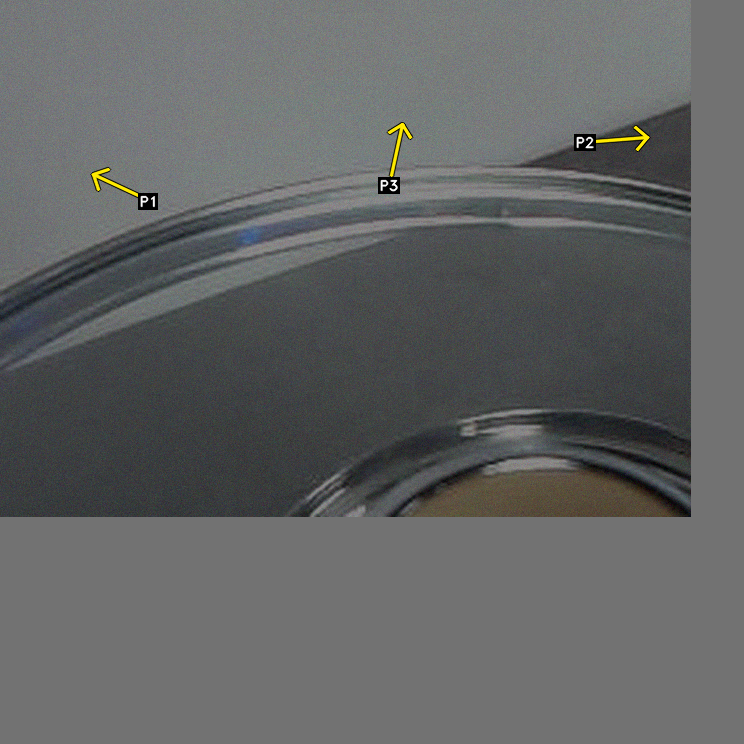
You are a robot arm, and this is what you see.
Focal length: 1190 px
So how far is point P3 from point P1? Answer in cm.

22.3

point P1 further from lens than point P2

nope

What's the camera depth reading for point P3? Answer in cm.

88.1

